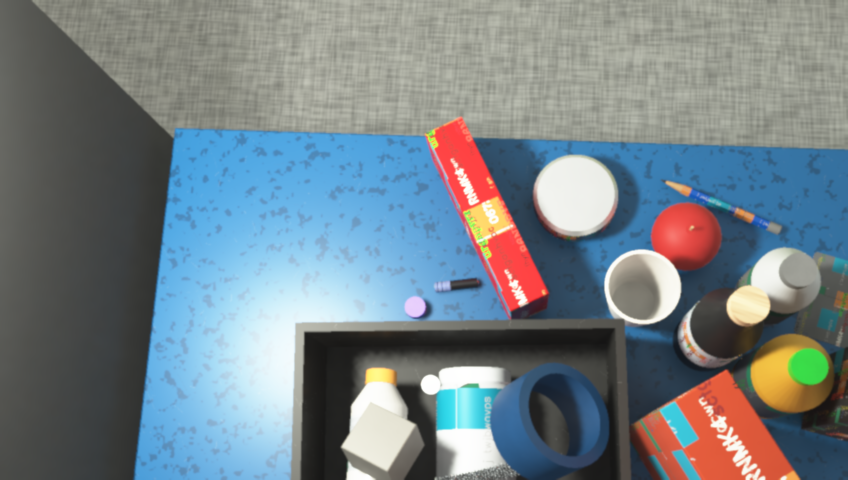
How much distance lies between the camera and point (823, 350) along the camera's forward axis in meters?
0.934

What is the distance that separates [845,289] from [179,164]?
2.306 ft

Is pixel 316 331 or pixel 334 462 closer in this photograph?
pixel 316 331

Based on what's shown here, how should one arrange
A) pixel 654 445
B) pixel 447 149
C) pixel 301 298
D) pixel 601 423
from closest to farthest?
1. pixel 654 445
2. pixel 601 423
3. pixel 447 149
4. pixel 301 298

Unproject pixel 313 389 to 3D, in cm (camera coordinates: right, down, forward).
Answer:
(-10.6, 14.3, 102.2)

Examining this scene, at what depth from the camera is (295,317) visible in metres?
1.110

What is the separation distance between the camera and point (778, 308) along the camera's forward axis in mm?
966

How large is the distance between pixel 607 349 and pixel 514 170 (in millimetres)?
212

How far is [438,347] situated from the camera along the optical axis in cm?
108.7

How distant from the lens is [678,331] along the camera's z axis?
102.8cm

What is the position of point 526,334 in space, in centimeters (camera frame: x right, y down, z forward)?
(9.6, 8.8, 100.1)

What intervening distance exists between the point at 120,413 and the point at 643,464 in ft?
1.764

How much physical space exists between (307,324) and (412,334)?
9.9 cm

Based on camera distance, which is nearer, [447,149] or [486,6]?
[447,149]

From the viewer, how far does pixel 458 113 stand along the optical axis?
2112 mm

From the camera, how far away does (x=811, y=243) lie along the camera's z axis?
3.535 feet

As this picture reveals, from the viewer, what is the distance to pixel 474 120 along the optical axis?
2.105m
